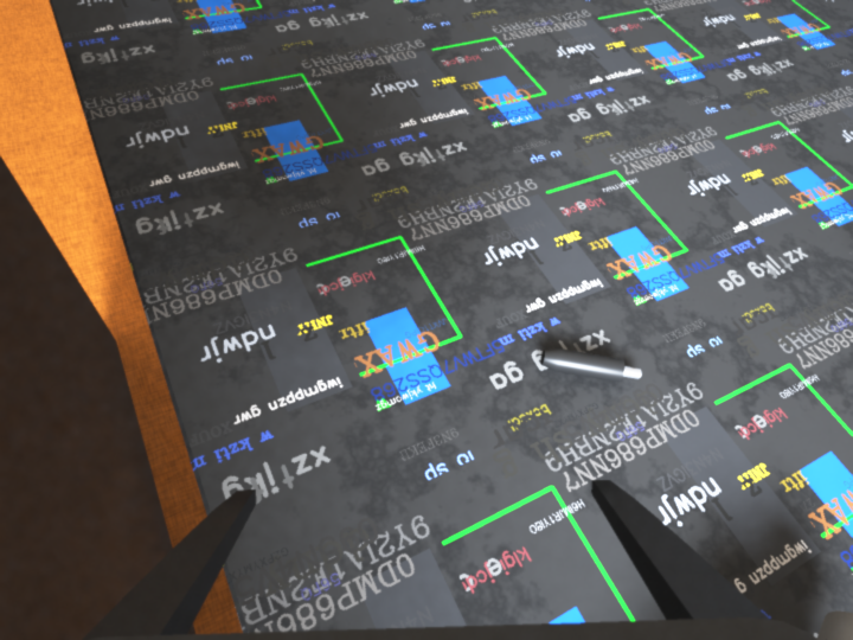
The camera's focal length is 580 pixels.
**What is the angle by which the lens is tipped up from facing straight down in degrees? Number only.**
34

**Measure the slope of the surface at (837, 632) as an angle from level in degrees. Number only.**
71

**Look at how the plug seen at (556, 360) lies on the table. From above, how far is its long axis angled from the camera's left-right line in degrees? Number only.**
7

